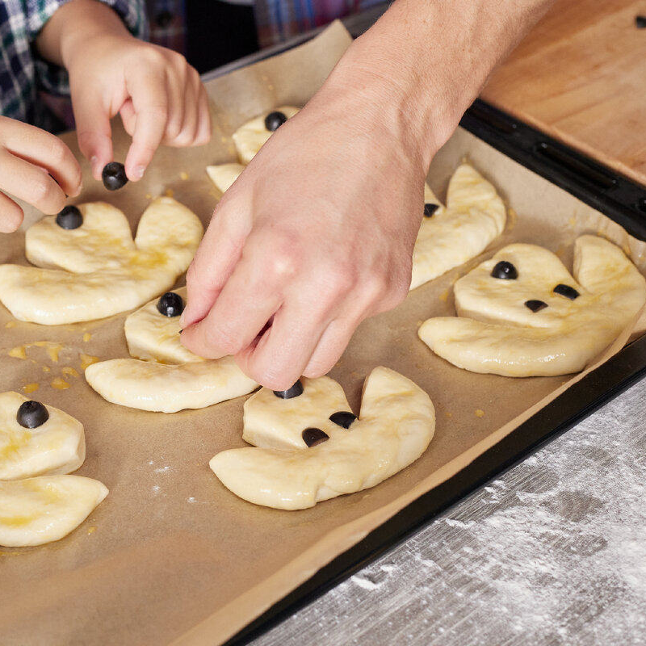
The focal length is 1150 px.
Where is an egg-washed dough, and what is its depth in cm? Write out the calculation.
Position in the image: (546, 329)
Edge pixels: (424, 341), (644, 280)
Apparent size = sqrt((644 - 424)^2 + (341 - 280)^2) = 228 px
Real size: about 11.5 cm
Depth = focal length * real size / apparent size = 1150 * 11.5 / 228 = 58.0 cm
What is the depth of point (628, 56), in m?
0.699
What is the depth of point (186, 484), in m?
0.516
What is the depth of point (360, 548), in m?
0.459
